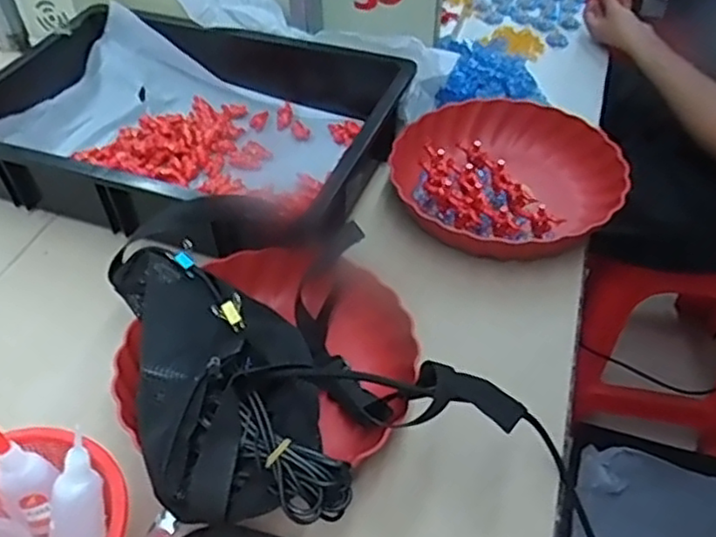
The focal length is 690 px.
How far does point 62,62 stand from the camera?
34.47 inches

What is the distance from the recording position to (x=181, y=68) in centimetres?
89.2

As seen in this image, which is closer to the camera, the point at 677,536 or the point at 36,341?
the point at 36,341

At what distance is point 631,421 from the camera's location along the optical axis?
1244mm

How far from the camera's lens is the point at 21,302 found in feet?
2.264

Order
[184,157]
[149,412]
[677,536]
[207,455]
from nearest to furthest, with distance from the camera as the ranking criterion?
1. [207,455]
2. [149,412]
3. [184,157]
4. [677,536]

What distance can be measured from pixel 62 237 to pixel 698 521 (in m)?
1.112

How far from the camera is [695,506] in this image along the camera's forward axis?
1189 mm

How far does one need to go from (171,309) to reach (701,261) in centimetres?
77.7

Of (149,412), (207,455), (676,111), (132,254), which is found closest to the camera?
(207,455)

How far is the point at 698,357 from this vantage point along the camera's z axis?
4.691 ft

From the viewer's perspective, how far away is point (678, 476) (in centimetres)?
120.3

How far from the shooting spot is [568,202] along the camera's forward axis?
0.781 metres

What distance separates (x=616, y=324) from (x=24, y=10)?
3.292 ft

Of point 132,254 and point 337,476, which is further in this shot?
point 132,254

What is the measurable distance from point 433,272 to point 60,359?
38.3 cm

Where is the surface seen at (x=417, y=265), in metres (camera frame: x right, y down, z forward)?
(0.061, -0.003, 0.712)

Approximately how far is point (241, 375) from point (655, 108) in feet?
2.440

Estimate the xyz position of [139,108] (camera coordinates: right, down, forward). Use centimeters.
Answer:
(-27.3, -19.9, 87.3)

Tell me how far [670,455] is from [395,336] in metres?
0.860

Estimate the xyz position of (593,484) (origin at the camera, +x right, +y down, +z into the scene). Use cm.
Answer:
(41.9, 38.4, 121.3)

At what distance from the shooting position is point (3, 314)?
2.233ft
